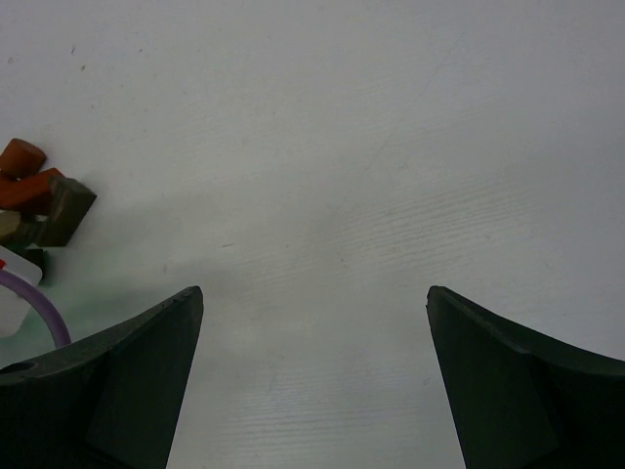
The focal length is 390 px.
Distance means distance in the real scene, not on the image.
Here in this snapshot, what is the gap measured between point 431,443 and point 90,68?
1.458 feet

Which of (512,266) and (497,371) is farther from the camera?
(512,266)

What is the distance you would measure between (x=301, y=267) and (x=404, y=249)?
0.08 metres

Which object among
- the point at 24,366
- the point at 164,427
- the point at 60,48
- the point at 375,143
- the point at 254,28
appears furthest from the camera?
the point at 60,48

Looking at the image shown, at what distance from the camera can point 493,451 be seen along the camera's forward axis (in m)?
0.09

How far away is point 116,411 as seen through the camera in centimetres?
8.4

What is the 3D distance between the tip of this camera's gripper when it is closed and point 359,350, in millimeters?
135

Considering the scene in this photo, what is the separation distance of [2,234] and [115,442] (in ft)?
1.13

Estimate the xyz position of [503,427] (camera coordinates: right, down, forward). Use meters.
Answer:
(0.043, 0.044, 0.089)

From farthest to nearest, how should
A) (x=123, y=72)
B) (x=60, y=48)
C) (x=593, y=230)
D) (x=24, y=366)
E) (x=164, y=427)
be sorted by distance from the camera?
(x=60, y=48), (x=123, y=72), (x=593, y=230), (x=164, y=427), (x=24, y=366)

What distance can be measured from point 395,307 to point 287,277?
83 millimetres

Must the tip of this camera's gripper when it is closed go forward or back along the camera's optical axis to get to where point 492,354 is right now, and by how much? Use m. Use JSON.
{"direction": "back", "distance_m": 0.056}

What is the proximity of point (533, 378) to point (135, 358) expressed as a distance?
8.9 centimetres

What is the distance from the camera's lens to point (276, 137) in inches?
12.04

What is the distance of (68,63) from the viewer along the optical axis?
38.6 centimetres

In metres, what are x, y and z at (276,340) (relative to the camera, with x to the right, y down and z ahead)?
(-0.032, 0.074, 0.286)

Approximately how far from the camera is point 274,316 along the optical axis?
0.949 ft

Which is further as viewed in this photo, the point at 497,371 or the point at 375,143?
the point at 375,143

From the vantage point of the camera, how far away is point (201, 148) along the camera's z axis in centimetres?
32.6

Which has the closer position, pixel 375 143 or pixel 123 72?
pixel 375 143

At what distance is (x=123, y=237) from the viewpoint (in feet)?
1.11

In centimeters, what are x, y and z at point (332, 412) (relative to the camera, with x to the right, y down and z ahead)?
(0.8, 12.1, 26.8)

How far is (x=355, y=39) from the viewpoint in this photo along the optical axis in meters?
0.30

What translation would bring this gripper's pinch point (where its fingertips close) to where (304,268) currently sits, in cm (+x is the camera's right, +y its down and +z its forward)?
(-1.1, 0.3, 13.7)

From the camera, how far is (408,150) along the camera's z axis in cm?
27.3

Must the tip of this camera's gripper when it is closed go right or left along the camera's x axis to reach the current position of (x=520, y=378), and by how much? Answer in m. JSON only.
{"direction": "right", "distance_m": 0.044}

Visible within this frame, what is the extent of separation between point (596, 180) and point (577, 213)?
2.3 centimetres
